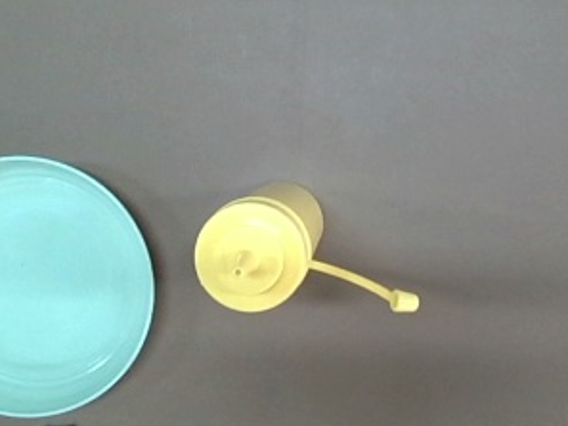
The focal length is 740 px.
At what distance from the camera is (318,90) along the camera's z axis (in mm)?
559

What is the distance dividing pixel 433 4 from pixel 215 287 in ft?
0.915

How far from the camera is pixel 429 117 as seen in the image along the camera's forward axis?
21.70 inches

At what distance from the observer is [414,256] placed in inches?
22.20

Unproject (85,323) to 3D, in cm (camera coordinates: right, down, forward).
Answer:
(-15.2, 8.5, 59.3)

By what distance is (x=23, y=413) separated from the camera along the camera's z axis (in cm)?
58.5

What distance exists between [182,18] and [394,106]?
0.174 meters

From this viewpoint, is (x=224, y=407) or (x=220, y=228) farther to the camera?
(x=224, y=407)

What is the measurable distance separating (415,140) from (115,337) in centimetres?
27.5

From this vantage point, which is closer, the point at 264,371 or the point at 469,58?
the point at 469,58

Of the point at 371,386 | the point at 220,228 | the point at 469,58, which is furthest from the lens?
the point at 371,386

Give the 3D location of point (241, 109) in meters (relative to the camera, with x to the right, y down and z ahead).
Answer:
(-0.031, -0.079, 0.567)

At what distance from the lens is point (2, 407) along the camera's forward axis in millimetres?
587

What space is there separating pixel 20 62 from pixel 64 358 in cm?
23.2

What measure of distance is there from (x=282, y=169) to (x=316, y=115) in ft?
0.159

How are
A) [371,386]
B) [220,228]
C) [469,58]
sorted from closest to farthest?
[220,228] → [469,58] → [371,386]

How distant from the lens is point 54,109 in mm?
584

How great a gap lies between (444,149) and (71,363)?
33.2cm

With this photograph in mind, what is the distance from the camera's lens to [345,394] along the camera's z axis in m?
0.582

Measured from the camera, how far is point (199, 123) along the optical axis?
572mm

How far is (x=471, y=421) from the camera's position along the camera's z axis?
1.879 ft

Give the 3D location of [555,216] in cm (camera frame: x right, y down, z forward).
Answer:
(20.7, 0.3, 54.8)

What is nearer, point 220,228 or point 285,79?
point 220,228
